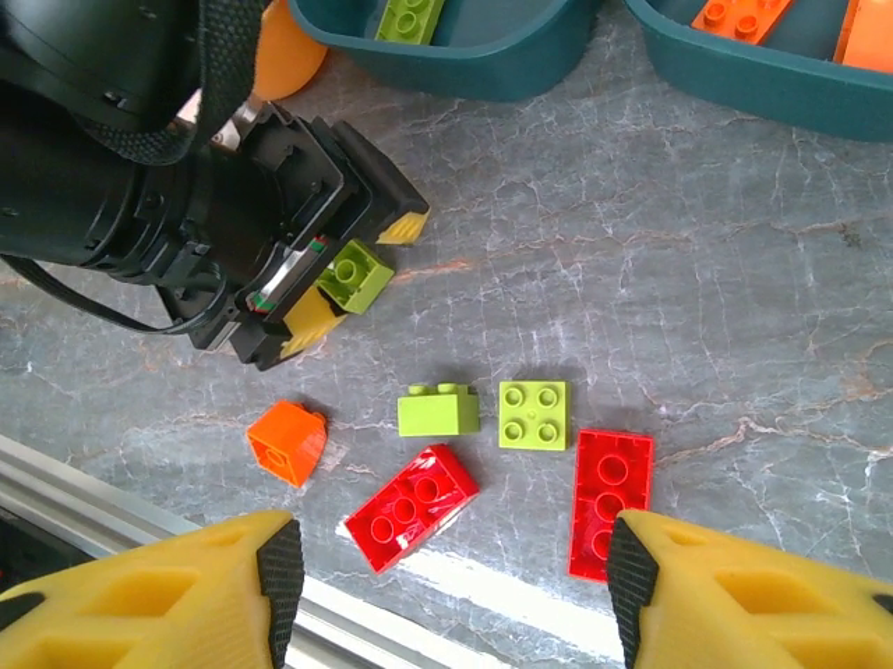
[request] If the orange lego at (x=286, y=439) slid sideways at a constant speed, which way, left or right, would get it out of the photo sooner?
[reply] left
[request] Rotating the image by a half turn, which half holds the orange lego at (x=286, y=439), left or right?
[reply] right
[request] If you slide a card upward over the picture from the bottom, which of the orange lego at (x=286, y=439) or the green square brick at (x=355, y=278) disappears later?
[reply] the green square brick
